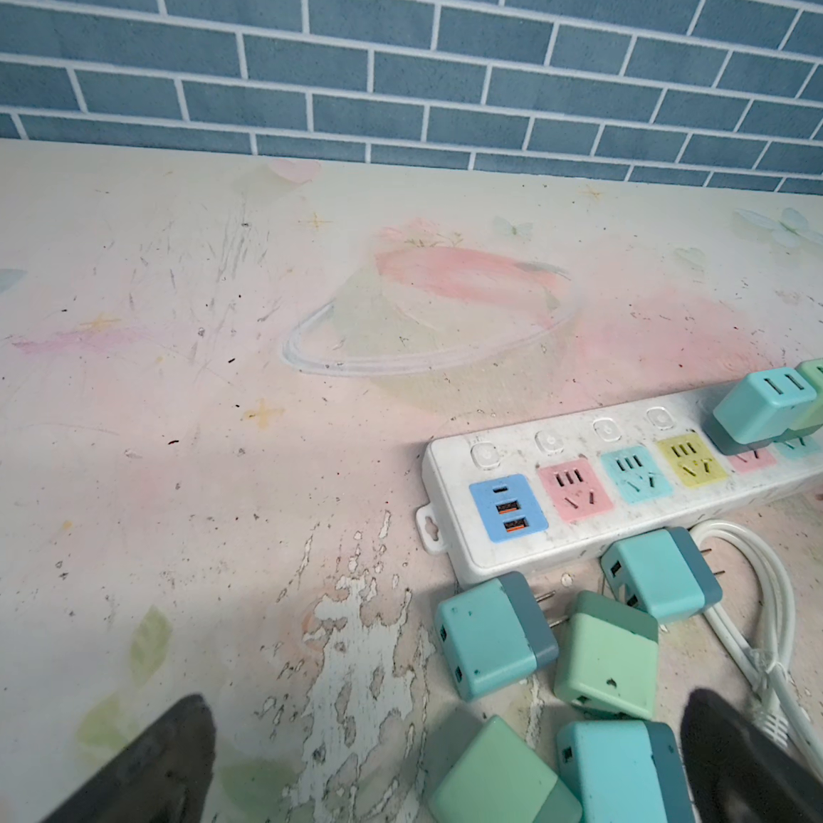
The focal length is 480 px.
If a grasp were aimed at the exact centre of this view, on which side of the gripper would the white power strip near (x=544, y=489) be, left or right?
Right.
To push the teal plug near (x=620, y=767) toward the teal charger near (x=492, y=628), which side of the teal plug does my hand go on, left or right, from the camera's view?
Right.
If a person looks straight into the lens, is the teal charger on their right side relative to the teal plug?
Yes.
